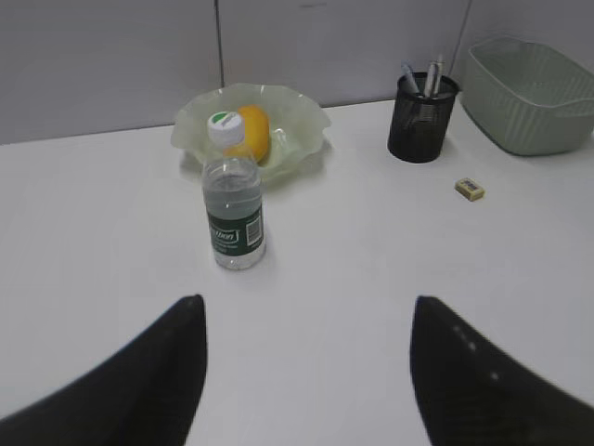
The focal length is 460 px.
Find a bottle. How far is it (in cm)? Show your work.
Position in the image: (232, 190)
Edge pixels: (203, 192), (260, 188)
Apparent span = √((260 - 203)² + (192 - 188)²) = 57 px
Physical span ≈ 5.5 cm
Distance from the camera = focal length · physical span / apparent span = 460 · 5.5 / 57 = 44.4 cm
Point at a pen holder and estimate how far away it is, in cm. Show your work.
Position in the image: (419, 118)
Edge pixels: (393, 113), (447, 122)
Apparent span = √((447 - 393)² + (122 - 113)²) = 55 px
Physical span ≈ 7.3 cm
Distance from the camera = focal length · physical span / apparent span = 460 · 7.3 / 55 = 61.1 cm
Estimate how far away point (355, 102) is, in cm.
78.7
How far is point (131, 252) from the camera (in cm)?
52.0
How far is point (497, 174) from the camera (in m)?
0.637
